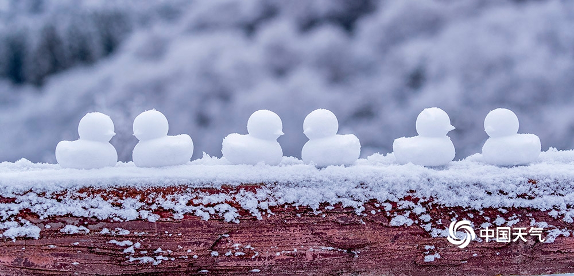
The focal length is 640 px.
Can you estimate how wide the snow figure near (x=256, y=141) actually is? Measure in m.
0.08 meters

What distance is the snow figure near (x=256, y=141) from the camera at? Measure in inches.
31 inches

